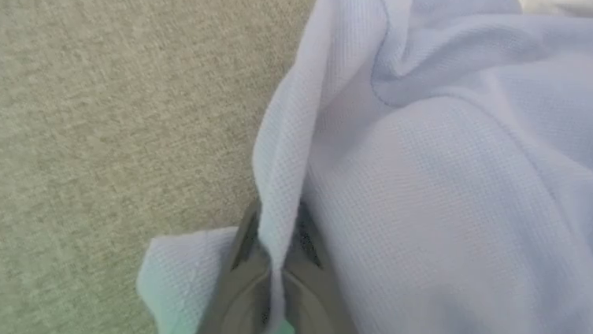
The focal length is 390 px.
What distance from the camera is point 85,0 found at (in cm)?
12.3

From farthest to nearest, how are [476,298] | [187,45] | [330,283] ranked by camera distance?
[187,45] → [476,298] → [330,283]

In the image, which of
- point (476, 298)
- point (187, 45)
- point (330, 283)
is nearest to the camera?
point (330, 283)

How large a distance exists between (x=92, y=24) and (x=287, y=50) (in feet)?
0.209

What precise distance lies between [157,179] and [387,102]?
0.246 feet

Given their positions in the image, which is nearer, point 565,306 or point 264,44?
point 565,306

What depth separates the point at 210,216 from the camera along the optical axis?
113mm

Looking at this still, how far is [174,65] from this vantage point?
12.3cm

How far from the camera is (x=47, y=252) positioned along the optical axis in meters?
0.101

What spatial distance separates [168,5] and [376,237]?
0.331 ft

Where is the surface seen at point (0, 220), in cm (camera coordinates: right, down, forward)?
(-7.7, 1.4, 10.0)

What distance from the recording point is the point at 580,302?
103 millimetres

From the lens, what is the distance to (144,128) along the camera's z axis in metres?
0.115

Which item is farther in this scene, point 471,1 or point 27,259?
point 471,1

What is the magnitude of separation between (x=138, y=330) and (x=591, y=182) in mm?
129

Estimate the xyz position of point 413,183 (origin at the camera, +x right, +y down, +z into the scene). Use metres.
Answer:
(0.031, 0.005, 0.104)

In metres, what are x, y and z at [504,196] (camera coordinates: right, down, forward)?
(0.055, 0.008, 0.105)

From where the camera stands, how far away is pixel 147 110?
0.384 feet

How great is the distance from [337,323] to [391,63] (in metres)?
0.084

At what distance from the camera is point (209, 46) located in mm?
129

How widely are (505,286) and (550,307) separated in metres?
0.014

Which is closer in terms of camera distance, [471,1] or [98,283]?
[98,283]

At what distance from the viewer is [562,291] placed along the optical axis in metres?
0.104
